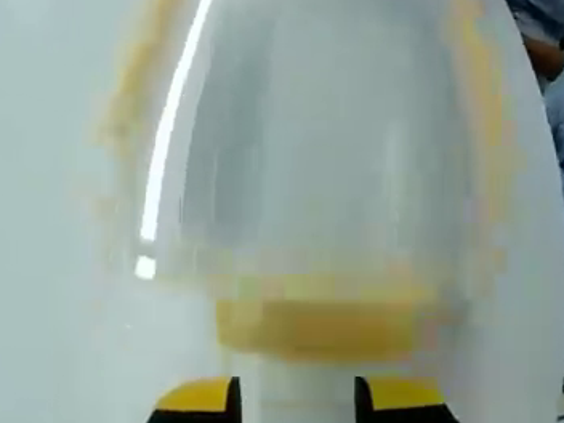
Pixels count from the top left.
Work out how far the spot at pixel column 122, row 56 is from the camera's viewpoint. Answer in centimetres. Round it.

20

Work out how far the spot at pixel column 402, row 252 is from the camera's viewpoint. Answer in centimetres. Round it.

18

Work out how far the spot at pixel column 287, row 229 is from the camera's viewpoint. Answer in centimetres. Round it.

18

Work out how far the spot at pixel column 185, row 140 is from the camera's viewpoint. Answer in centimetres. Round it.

18

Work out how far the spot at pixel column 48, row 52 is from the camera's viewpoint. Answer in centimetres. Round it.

20

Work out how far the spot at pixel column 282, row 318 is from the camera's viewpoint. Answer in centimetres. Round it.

17

